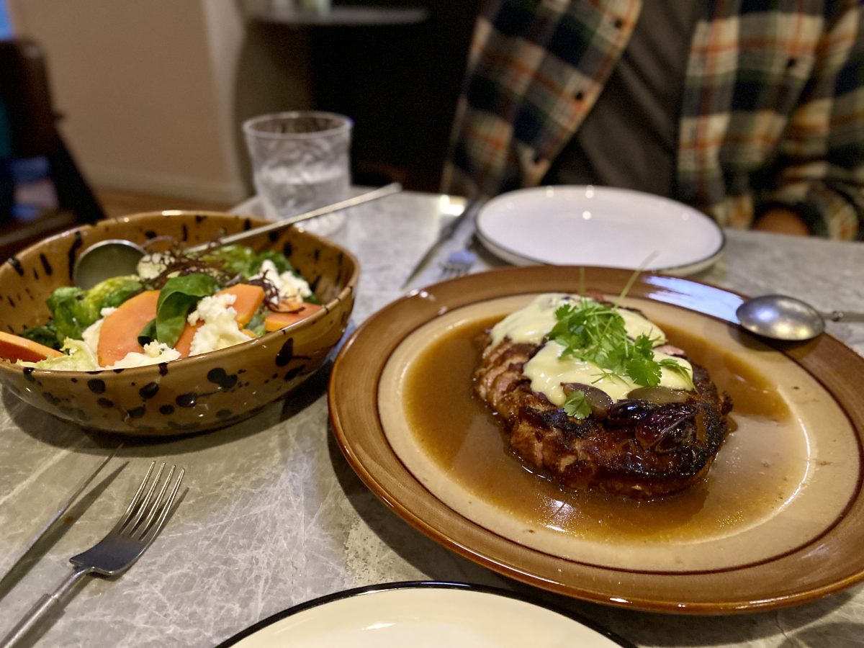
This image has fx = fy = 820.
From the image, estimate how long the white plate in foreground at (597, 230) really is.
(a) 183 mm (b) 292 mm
a
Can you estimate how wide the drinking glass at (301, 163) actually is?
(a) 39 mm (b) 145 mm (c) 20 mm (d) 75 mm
d
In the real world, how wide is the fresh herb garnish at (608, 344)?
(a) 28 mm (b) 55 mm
b
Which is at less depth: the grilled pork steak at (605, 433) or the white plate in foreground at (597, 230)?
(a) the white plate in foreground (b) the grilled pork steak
b
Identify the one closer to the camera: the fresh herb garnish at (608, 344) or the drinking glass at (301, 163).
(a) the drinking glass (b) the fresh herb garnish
b
